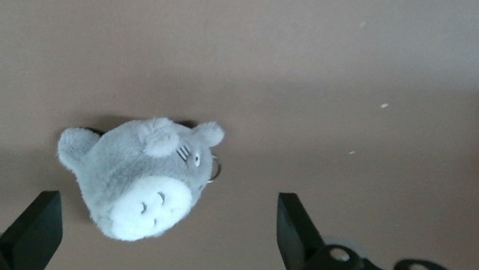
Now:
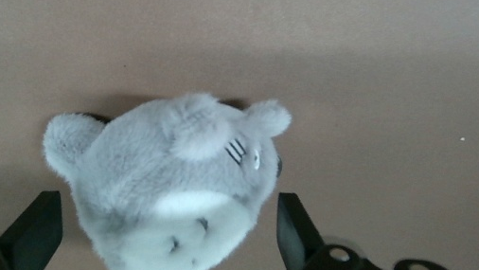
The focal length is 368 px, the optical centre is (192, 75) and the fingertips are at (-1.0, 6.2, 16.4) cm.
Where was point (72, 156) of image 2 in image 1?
[78, 155]
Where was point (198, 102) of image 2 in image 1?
[160, 123]
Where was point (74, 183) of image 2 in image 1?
[79, 172]
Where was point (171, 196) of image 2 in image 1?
[143, 178]
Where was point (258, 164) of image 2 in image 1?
[199, 162]
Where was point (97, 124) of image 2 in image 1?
[94, 135]
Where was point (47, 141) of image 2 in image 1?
[61, 146]
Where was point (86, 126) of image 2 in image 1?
[88, 136]
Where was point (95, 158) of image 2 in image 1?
[96, 156]
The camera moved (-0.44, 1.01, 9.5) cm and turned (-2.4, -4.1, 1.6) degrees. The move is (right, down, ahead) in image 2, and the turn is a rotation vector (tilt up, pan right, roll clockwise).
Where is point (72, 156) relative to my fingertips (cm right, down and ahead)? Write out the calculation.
In image 1: (78, 155)
Lens distortion: small
Corrected for the turn = (78, 155) rotated by (2.4, 4.1, -1.6) degrees = (109, 140)
Disparity in x = 109 - 72 = 37 px
Pixels from centre = 109 - 192 = -83 px
Depth = (focal length * move right - pixels from centre * move ahead) / disparity = (368 * (-0.44) - (-83) * 9.5) / 37 = (-161.92 - (-788.5)) / 37 = 626.58 / 37 = 16.9 cm
Right of the camera = (x - centre x) * depth / focal length = (72 - 192) * 16.9 / 368 = -5.5 cm
Down from the camera = (y - centre y) * depth / focal length = (156 - 75) * 16.9 / 368 = 3.7 cm
Offset = (right, down, depth) - fingertips = (-5.5, 3.7, 16.9) - (-1.0, 6.2, 16.4) = (-4.5, -2.5, 0.5) cm
Would the fingertips close on that exact spot? no
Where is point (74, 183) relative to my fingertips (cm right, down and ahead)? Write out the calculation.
In image 1: (79, 172)
Lens distortion: small
Corrected for the turn = (79, 172) rotated by (2.4, 4.1, -1.6) degrees = (111, 157)
Disparity in x = 111 - 74 = 37 px
Pixels from centre = 111 - 192 = -81 px
Depth = (focal length * move right - pixels from centre * move ahead) / disparity = (368 * (-0.44) - (-81) * 9.5) / 37 = (-161.92 - (-769.5)) / 37 = 607.58 / 37 = 16.4 cm
Right of the camera = (x - centre x) * depth / focal length = (74 - 192) * 16.4 / 368 = -5.3 cm
Down from the camera = (y - centre y) * depth / focal length = (183 - 75) * 16.4 / 368 = 4.8 cm
Offset = (right, down, depth) - fingertips = (-5.3, 4.8, 16.4) - (-1.0, 6.2, 16.4) = (-4.3, -1.4, 0.0) cm
Would the fingertips close on that exact spot? maybe
